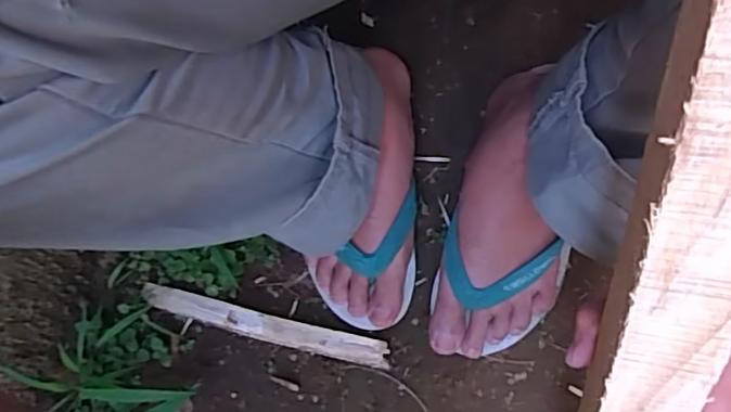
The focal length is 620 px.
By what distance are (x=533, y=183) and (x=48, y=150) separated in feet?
0.92

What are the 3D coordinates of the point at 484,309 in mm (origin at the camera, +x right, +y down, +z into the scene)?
(102, 89, 531)

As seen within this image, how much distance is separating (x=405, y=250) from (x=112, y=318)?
275mm

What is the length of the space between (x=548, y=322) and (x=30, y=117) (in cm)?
45.6

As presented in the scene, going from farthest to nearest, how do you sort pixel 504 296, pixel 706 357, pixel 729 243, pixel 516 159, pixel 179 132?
1. pixel 504 296
2. pixel 516 159
3. pixel 179 132
4. pixel 706 357
5. pixel 729 243

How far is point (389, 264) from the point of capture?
54.4 centimetres

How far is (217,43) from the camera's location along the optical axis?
11.72 inches

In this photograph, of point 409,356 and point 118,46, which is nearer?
point 118,46

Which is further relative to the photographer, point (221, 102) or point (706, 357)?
point (221, 102)

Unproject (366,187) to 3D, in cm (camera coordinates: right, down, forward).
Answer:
(0.0, -1.4, 46.9)

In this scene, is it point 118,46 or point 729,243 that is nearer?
point 729,243

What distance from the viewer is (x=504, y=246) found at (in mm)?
509

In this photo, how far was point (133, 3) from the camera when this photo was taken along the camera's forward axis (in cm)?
24.0

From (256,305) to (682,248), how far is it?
453 mm

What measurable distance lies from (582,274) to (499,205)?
12.1cm

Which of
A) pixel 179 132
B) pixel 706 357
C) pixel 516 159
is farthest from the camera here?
pixel 516 159

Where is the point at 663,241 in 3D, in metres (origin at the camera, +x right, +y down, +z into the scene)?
(0.089, 0.011, 0.186)

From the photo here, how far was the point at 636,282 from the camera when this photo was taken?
0.20 metres

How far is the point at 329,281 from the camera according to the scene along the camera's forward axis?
56.8cm

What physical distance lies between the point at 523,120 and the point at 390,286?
7.39 inches

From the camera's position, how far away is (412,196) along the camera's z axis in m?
0.55

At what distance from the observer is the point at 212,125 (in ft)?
1.00

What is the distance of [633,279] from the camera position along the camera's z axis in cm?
20.3
